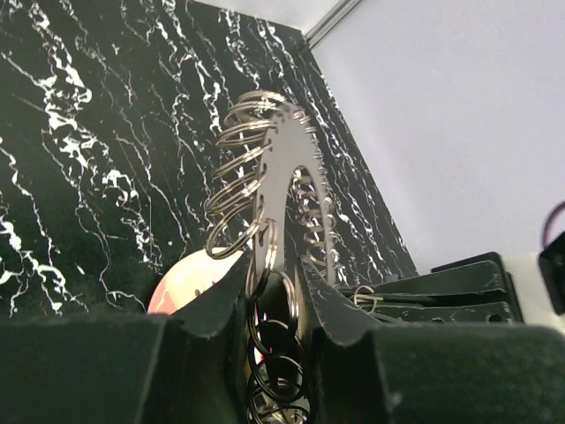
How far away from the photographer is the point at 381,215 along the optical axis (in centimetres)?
77.7

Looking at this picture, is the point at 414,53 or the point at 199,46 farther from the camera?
the point at 414,53

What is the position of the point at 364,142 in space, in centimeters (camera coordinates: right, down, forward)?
(19.6, -17.7, 83.8)

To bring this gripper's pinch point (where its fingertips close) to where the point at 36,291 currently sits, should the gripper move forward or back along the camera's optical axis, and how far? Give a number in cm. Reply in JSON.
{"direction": "forward", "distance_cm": 16.6}

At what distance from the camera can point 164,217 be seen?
0.428 m

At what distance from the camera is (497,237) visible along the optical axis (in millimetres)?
724

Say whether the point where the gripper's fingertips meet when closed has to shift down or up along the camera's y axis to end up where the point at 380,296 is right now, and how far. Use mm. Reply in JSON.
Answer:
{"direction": "down", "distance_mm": 35}

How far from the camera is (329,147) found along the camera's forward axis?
0.736m

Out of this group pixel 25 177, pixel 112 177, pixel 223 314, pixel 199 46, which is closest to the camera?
pixel 223 314

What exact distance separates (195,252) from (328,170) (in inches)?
14.29

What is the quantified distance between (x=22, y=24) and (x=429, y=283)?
51.1 centimetres

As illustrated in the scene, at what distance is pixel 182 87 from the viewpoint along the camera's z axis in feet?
1.722

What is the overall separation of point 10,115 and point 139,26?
0.823 feet

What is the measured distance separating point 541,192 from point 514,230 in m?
0.090

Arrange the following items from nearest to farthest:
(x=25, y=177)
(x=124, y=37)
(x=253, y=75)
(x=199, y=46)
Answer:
(x=25, y=177)
(x=124, y=37)
(x=199, y=46)
(x=253, y=75)

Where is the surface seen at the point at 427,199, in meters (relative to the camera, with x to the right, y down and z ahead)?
(0.335, -0.037, 0.798)

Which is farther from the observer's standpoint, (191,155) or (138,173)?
(191,155)

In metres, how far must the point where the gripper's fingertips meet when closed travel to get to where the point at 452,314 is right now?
0.135

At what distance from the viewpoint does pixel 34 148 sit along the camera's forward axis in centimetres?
35.9

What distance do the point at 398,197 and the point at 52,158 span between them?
28.03 inches

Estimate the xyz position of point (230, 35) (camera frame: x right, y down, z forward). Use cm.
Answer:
(-10.1, -34.3, 65.4)

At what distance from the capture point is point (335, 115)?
80.9 cm

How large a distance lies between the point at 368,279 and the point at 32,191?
1.778ft

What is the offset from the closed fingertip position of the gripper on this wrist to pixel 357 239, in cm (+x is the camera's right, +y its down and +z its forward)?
(14.9, 2.9, 53.4)

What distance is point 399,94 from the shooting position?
30.94 inches

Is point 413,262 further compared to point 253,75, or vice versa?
point 413,262

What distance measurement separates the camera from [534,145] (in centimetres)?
64.8
